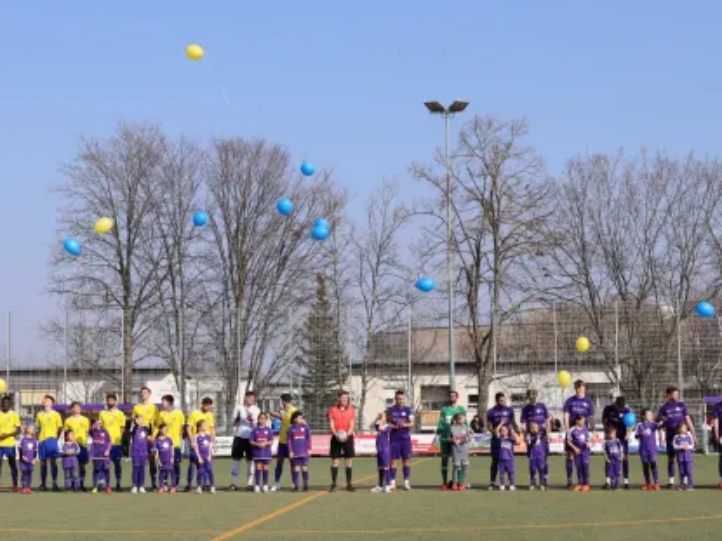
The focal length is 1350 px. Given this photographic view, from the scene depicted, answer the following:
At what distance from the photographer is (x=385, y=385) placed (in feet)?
139

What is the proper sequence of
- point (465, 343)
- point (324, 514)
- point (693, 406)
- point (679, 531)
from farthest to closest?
point (465, 343) > point (693, 406) > point (324, 514) > point (679, 531)

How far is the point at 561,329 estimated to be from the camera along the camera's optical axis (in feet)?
137

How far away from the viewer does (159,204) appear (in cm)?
5202

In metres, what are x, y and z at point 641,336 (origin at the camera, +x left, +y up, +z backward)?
(-8.53, -2.01, -41.05)

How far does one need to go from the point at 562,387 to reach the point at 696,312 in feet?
14.5

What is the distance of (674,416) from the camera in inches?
965

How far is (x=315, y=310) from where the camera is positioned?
146ft

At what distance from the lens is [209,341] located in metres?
45.4

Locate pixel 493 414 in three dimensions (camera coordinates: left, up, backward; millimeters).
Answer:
(-2444, -2670, -24969)

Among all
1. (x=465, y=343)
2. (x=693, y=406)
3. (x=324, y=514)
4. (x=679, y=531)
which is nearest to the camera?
(x=679, y=531)

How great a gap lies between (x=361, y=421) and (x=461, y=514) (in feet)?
79.8

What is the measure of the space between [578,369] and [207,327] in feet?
42.1

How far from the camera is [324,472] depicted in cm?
3132

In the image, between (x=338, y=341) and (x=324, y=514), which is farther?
(x=338, y=341)

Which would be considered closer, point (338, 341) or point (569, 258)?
point (338, 341)

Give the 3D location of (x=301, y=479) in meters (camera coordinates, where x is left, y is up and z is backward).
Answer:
(1.09, -3.86, -25.04)

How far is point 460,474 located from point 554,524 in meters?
7.81

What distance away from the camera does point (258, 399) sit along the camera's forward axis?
153ft

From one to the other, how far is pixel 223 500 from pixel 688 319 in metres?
23.2

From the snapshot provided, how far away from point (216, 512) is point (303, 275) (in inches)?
1308

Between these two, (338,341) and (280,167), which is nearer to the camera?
(338,341)

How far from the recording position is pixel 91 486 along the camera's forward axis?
2743 cm
